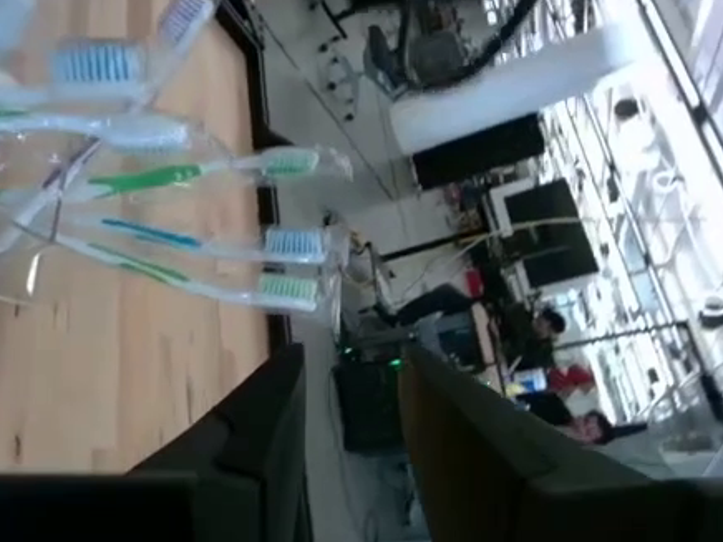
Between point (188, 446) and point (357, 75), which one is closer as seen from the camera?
point (188, 446)

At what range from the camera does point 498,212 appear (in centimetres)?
342.4

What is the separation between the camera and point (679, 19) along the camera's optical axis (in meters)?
4.205

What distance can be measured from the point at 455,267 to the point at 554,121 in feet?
6.164

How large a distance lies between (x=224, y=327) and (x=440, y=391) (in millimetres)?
439

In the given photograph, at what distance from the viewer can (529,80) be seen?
4.554 metres

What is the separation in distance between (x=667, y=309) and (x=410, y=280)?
6.022 feet

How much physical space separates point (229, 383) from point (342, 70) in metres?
4.690

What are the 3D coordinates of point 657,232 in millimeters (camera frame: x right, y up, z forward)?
(2117, 275, 4130)

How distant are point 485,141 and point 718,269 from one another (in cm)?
198.8

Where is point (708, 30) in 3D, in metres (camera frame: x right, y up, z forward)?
(2.376, 1.659, 3.986)

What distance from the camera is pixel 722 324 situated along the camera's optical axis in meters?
3.842

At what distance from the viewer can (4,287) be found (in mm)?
282

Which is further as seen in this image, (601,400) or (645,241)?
(645,241)

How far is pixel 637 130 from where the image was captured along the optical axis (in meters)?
4.331

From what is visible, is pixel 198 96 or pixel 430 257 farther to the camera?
pixel 430 257

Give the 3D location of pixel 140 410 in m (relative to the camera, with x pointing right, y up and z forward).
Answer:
(-0.156, -0.098, 0.363)

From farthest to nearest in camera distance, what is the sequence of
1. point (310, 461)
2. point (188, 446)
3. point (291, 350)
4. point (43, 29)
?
point (310, 461) → point (43, 29) → point (291, 350) → point (188, 446)

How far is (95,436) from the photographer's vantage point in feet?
1.046

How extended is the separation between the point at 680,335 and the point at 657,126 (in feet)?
5.099

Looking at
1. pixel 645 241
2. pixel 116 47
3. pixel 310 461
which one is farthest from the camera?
pixel 645 241

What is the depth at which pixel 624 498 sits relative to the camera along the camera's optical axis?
0.045 meters

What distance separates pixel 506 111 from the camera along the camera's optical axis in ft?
15.447
